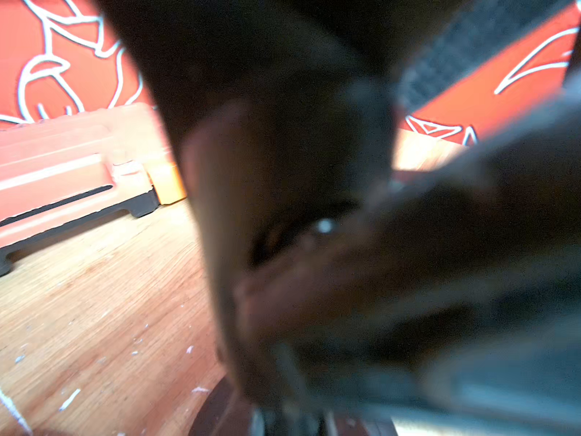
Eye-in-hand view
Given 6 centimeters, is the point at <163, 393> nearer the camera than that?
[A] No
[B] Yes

A

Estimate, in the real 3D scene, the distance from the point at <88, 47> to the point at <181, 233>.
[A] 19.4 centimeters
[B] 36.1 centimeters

B

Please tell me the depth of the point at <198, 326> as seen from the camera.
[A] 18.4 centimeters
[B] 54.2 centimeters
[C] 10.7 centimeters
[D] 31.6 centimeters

A

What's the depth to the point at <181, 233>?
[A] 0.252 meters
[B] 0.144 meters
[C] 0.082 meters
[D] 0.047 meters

A

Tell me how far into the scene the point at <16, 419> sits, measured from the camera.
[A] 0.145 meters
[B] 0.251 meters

A

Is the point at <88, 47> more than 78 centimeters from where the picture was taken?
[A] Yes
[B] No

B

